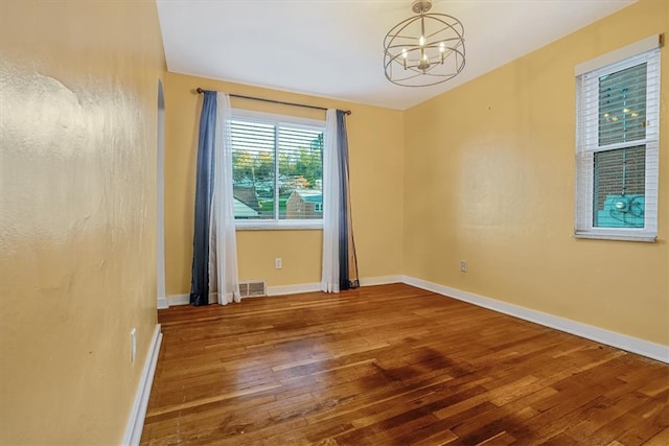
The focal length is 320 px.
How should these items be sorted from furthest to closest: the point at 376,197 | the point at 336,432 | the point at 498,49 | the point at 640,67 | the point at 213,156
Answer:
the point at 376,197 > the point at 213,156 > the point at 498,49 > the point at 640,67 > the point at 336,432

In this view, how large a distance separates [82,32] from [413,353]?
235 centimetres

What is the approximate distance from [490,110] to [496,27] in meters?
0.94

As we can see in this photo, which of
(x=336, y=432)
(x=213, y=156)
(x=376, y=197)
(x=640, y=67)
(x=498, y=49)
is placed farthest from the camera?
(x=376, y=197)

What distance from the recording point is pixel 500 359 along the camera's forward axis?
2193 millimetres

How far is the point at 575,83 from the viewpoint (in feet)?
8.80

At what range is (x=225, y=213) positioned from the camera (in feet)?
11.8

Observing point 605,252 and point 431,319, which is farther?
point 431,319

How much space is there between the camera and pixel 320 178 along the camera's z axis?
427 centimetres

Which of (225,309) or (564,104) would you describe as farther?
(225,309)

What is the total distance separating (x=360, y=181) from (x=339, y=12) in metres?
2.29

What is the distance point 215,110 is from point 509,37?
9.66 feet

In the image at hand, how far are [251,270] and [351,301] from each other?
1240 millimetres

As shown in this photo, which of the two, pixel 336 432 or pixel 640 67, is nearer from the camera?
pixel 336 432

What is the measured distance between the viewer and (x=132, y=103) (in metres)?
1.40

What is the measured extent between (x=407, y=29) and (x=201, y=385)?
3.02 metres

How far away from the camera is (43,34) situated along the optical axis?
56cm

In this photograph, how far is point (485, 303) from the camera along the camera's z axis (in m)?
3.47

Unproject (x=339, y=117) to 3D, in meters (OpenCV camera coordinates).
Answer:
(0.06, -1.37, 4.20)

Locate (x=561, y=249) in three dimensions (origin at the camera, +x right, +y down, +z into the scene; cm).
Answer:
(196, 23, 279)

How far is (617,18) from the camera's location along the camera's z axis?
7.97 ft

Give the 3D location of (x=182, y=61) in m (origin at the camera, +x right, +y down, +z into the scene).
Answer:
(-1.53, -1.63, 3.25)

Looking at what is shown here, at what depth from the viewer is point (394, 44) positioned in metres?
2.93
